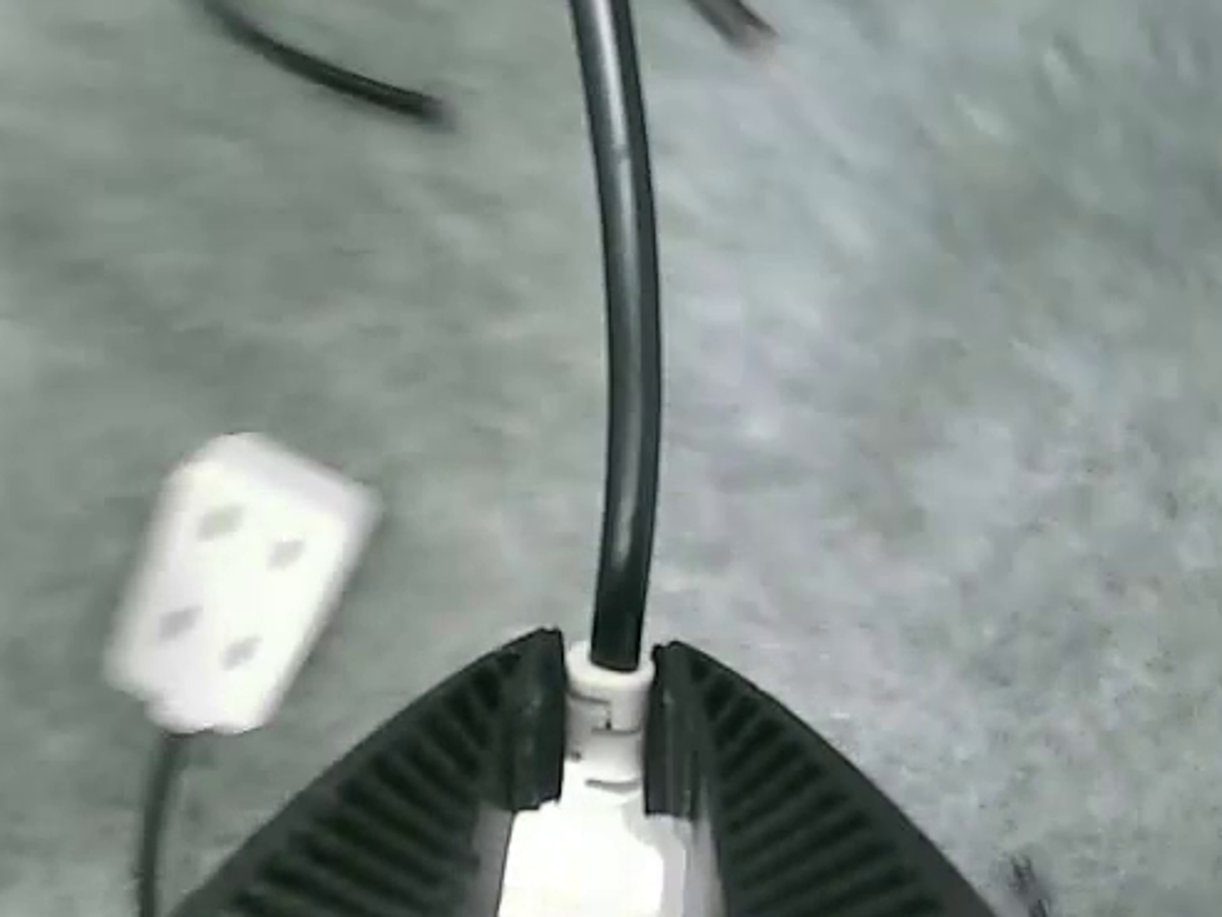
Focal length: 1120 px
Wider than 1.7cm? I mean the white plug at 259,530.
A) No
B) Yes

B

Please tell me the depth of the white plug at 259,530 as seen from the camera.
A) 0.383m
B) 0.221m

B

